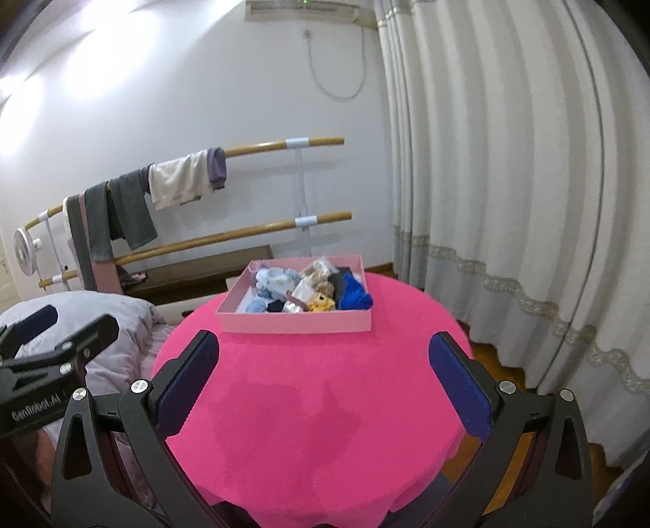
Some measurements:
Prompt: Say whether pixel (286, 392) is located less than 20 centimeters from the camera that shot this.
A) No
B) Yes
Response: A

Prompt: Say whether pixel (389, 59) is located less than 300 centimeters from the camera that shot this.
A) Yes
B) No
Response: A

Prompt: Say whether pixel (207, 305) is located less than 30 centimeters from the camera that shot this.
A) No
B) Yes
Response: A

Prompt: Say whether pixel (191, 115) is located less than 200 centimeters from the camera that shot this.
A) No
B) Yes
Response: B

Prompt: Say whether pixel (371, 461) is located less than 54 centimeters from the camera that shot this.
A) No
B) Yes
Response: B

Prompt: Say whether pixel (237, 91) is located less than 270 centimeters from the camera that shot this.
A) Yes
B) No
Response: A

